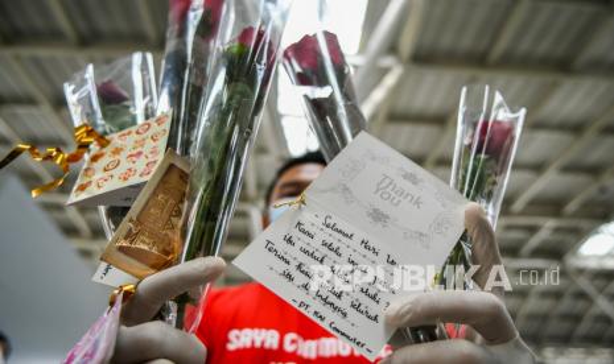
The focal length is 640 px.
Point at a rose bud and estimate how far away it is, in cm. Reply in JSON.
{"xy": [494, 137], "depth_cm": 72.2}
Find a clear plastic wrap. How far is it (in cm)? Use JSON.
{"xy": [479, 168], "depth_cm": 70.9}
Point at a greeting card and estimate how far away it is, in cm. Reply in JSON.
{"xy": [359, 243], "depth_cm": 62.3}
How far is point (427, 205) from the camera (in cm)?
63.8
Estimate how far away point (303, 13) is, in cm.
72.1
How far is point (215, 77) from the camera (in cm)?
67.9
